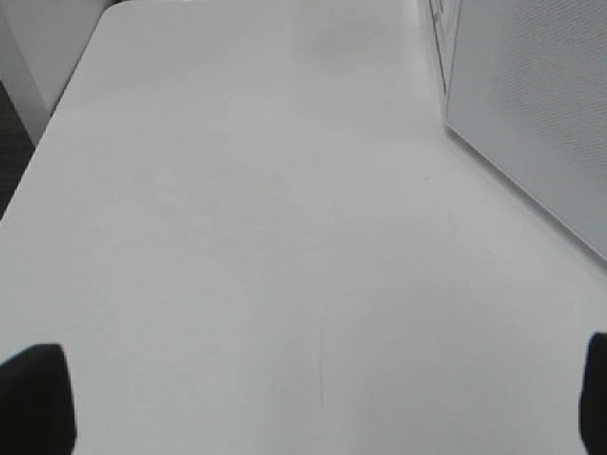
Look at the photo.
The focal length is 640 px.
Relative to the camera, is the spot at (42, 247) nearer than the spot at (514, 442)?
No.
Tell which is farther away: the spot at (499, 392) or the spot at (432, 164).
I think the spot at (432, 164).
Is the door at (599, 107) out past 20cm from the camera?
Yes.
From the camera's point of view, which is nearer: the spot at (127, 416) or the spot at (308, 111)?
The nearer one is the spot at (127, 416).
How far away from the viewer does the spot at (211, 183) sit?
Around 52.5cm.
